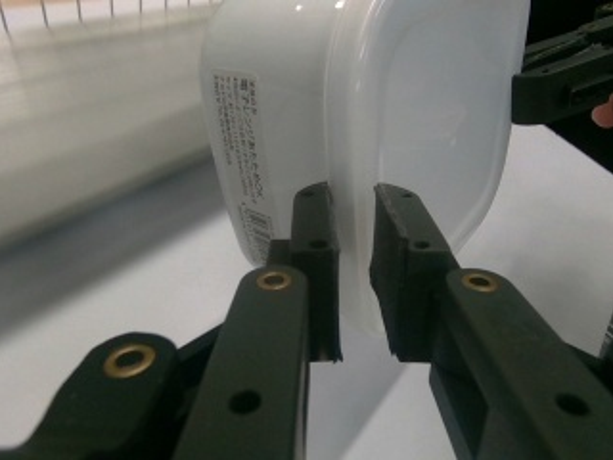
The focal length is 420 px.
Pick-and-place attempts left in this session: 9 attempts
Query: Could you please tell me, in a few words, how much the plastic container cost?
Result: Sorry, the photo can't show that.
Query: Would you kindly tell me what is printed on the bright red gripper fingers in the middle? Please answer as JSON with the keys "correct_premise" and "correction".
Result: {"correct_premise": false, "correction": "The gripper fingers are black, not bright red."}
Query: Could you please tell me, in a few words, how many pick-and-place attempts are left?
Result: 9 attempts left.
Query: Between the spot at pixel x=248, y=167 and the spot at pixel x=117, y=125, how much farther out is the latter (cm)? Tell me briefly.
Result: Something like 11.3cm.
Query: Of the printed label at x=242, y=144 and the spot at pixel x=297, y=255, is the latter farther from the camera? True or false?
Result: False.
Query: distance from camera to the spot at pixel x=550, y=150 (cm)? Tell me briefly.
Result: Roughly 47.0cm.
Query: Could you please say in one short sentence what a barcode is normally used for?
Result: It is normally scanned to identify a product.
